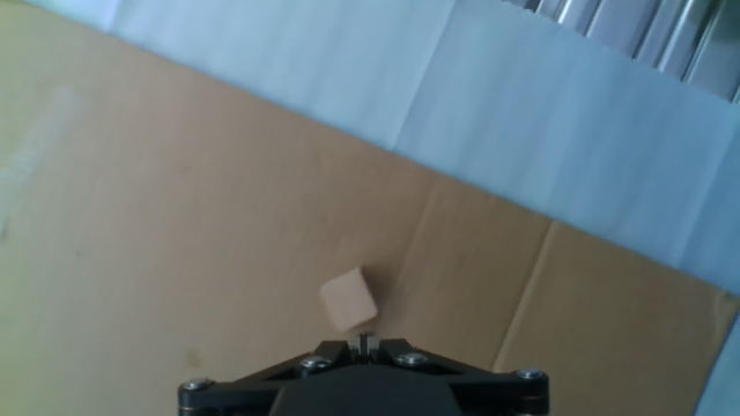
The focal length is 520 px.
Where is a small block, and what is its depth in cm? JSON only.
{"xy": [345, 295], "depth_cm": 33.7}
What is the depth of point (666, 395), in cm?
36.4
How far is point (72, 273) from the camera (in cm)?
35.9
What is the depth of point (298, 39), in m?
0.363
